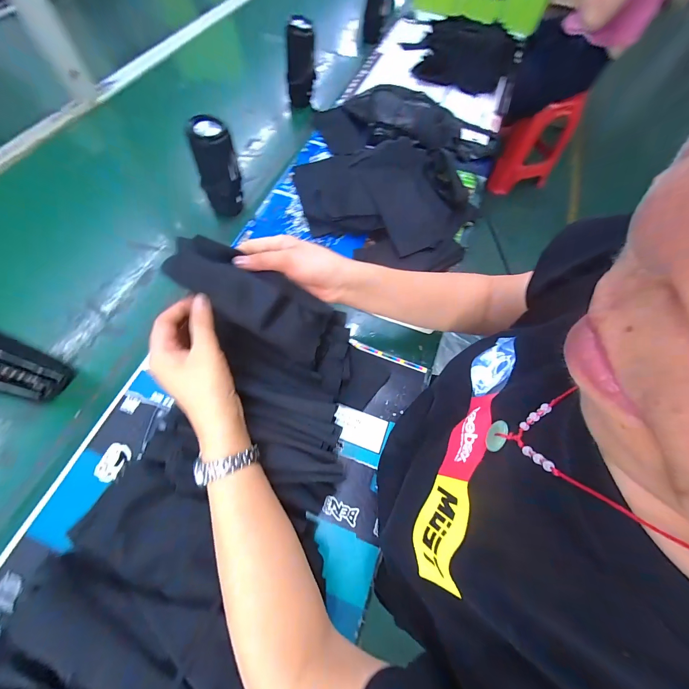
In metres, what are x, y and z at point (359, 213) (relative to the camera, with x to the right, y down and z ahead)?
(0.025, -0.223, 0.515)

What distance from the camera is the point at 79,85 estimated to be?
65.7 centimetres

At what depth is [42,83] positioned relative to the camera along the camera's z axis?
33.35 inches

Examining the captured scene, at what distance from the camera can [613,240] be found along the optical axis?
9.47 inches

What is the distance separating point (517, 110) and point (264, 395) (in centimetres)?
158.9

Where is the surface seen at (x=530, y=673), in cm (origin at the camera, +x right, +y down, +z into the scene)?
(8.3, 14.7, 13.5)

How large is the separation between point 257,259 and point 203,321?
9.3cm

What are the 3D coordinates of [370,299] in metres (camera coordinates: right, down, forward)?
(0.031, -0.055, 0.364)

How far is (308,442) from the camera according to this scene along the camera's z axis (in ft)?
1.069

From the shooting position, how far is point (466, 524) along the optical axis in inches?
7.84

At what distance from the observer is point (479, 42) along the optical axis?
0.707m

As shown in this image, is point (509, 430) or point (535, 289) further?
point (535, 289)

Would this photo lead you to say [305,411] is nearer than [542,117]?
Yes

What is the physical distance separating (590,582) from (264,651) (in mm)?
223

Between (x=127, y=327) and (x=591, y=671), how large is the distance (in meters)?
0.564

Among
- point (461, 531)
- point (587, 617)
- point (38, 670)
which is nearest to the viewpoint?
point (587, 617)

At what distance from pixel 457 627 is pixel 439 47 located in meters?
1.040

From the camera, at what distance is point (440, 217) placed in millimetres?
514

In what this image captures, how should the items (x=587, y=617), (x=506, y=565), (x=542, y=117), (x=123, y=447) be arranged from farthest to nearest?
(x=542, y=117), (x=123, y=447), (x=506, y=565), (x=587, y=617)

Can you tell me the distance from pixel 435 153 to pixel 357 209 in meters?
0.173

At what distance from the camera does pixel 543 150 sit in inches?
56.14

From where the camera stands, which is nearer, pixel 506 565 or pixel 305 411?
pixel 506 565

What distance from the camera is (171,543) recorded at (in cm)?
27.2
